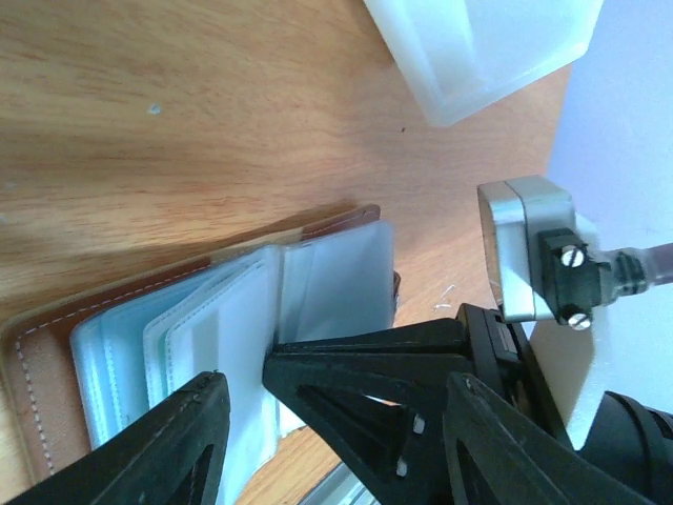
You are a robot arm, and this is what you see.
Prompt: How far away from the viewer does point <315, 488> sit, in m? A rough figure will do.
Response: 0.25 m from the camera.

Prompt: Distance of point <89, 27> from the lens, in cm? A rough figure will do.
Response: Close to 9 cm.

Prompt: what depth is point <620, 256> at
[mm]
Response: Somewhere near 110 mm.

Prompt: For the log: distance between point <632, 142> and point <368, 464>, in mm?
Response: Somewhere around 646 mm.

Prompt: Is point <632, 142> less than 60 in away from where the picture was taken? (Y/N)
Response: Y

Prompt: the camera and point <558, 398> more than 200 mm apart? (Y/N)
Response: N

